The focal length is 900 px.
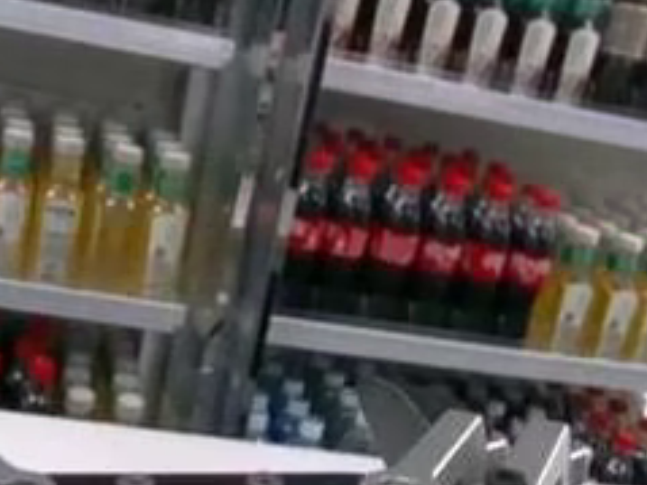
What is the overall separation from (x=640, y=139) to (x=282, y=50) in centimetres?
59.0

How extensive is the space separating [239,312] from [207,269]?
2.96 inches

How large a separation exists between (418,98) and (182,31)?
351 millimetres

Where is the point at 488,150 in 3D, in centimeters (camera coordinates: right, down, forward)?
(28.5, -16.8, 170.0)

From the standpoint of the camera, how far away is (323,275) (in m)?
1.302

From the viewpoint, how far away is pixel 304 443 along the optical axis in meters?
1.317

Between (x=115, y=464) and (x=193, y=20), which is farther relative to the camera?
(x=193, y=20)

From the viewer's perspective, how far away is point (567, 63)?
1.377 metres

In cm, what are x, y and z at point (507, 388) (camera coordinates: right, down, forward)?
(30.0, 24.6, 164.8)

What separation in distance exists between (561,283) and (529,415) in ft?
0.891

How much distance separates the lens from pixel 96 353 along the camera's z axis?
136.8 cm

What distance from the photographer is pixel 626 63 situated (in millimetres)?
1413

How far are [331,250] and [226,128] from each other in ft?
0.789

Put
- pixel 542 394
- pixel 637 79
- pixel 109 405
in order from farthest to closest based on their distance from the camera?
pixel 542 394, pixel 637 79, pixel 109 405

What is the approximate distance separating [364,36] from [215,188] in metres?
0.309

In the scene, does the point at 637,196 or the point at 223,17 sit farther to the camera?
the point at 637,196

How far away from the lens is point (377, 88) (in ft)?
4.138

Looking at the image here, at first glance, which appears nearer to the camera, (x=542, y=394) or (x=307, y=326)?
(x=307, y=326)

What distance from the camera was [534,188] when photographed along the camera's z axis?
1.426 metres

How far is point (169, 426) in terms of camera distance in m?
1.222

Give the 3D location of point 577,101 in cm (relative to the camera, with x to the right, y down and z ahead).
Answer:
(36.1, -20.9, 140.2)

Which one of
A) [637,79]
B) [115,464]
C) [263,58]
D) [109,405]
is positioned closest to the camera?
[115,464]

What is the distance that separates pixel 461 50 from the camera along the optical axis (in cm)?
133.2
